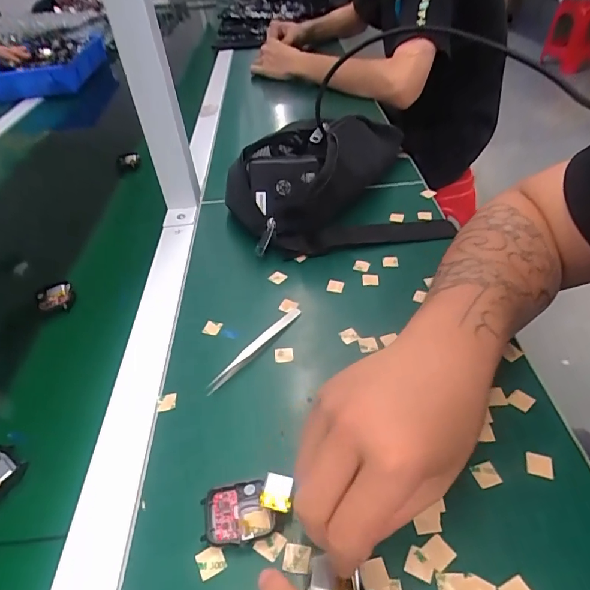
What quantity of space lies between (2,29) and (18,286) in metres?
0.978

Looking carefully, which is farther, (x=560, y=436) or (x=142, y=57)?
(x=142, y=57)

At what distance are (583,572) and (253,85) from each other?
1066 millimetres

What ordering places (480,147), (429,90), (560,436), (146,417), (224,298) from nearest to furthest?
(560,436) < (224,298) < (146,417) < (429,90) < (480,147)

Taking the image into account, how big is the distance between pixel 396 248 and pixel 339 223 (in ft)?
0.230

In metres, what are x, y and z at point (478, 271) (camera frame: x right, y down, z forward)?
(0.132, -0.017, 0.319)

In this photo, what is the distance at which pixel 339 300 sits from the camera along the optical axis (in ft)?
1.425

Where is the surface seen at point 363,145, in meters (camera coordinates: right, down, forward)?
(0.084, -0.183, 0.543)

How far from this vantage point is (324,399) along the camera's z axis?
239mm

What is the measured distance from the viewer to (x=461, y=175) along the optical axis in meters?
1.197

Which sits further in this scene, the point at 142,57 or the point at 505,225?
the point at 142,57

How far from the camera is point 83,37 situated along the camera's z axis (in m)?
1.499

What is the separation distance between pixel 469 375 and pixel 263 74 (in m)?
1.049

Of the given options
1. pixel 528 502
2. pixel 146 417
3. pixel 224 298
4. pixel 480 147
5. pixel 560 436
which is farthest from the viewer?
pixel 480 147

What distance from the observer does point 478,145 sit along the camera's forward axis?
1.136 m

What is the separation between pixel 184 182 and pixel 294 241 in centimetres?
22.0

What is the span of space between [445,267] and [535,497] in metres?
0.165

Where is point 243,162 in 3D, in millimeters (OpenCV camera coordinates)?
(-56, -145, 482)

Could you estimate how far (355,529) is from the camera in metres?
0.199

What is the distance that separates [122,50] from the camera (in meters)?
0.481

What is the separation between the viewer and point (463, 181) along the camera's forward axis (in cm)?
124.1

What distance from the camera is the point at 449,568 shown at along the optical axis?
251 millimetres

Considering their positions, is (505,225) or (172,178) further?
(172,178)
